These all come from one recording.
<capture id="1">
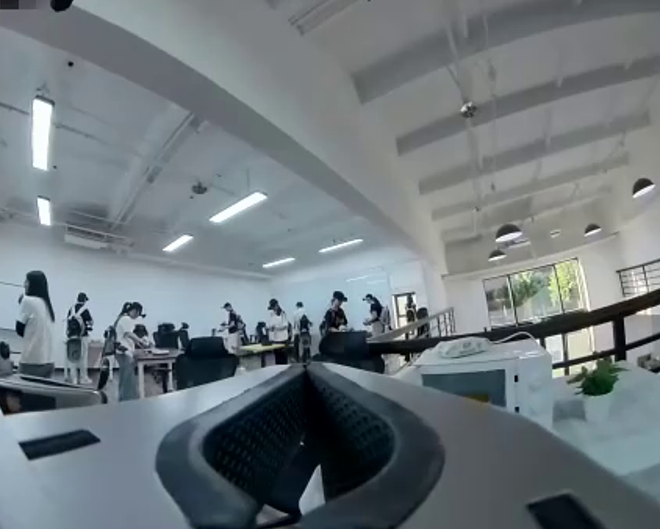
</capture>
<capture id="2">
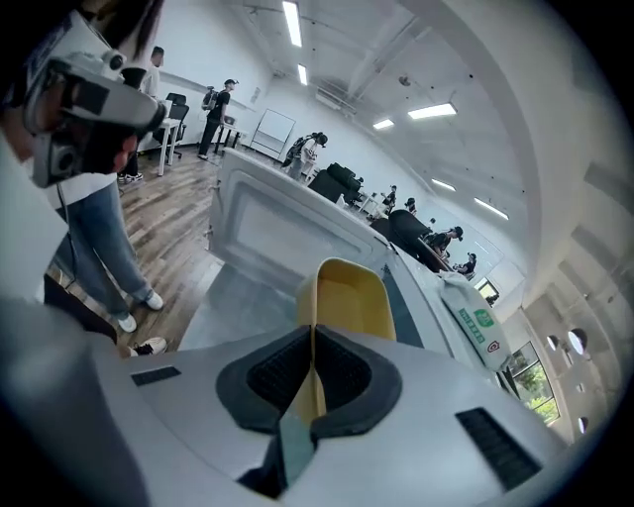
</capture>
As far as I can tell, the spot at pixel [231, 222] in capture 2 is 0.29 m from the camera.
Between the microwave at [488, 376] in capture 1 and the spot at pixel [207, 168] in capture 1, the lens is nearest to the microwave at [488, 376] in capture 1.
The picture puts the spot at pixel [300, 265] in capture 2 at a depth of 0.33 m.
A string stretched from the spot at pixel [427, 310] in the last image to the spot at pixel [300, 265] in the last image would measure 0.25 m.
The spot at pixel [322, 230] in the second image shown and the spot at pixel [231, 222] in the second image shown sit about 0.19 m from each other.
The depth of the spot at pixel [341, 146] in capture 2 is 4.71 m.
